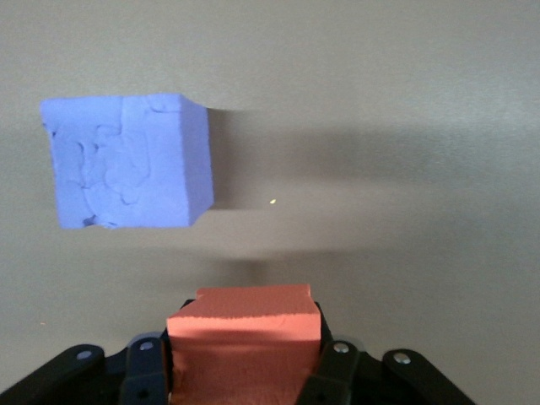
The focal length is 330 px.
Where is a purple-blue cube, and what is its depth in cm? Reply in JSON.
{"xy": [126, 161], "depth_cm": 14.4}
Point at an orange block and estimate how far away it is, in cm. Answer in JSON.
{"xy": [245, 338], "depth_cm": 12.0}
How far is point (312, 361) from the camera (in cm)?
12.0
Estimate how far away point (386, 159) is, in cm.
19.9
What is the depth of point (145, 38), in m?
0.19
